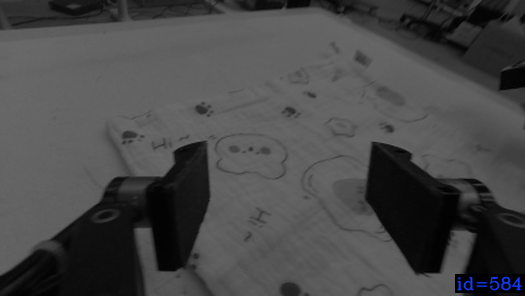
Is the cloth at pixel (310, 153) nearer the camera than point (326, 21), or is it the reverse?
cloth at pixel (310, 153)
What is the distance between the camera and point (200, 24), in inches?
14.9
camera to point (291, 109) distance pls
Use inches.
10.5
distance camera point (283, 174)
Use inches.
7.9
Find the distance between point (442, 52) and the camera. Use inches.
103.7
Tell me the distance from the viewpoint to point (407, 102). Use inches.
12.8
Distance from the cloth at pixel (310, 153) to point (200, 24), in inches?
10.6
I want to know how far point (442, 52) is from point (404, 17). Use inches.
31.0
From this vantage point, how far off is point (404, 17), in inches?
123.7
